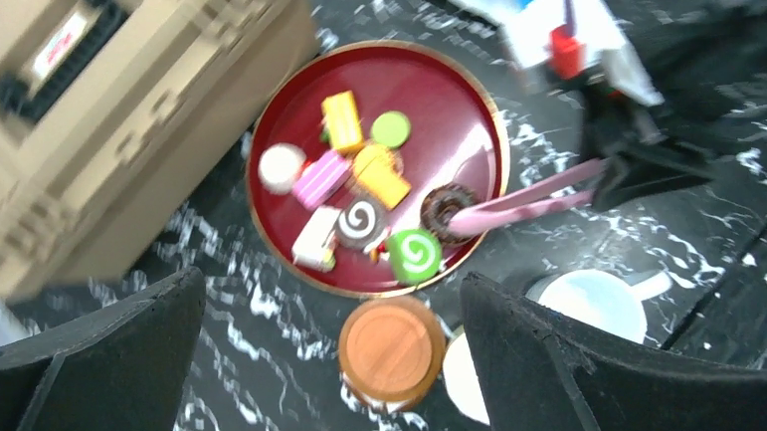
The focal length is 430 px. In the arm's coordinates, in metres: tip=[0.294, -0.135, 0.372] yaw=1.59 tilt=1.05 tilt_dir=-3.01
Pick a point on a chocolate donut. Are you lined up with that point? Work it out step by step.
Chocolate donut: at (452, 196)
Going straight down, the gripper lands at: (389, 289)
Gap right in the image ≈ 0.071 m
Gap up in the image ≈ 0.100 m
Image right, in the arm's axes = (cos(yaw), sin(yaw)) = (cos(1.59), sin(1.59)) = (-0.019, 1.000)
Image up, in the arm's axes = (-sin(yaw), cos(yaw)) = (-1.000, -0.019)
Move = gap right · image right + gap up · image up = 0.071 · (-0.019, 1.000) + 0.100 · (-1.000, -0.019) = (-0.101, 0.069) m
Goal = tip + move = (0.294, -0.135) + (-0.101, 0.069) = (0.193, -0.066) m
Length of the move = √((-0.101)² + 0.069²) = 0.122 m
Lined up (within 0.02 m)? 0.122 ≥ 0.02, so no
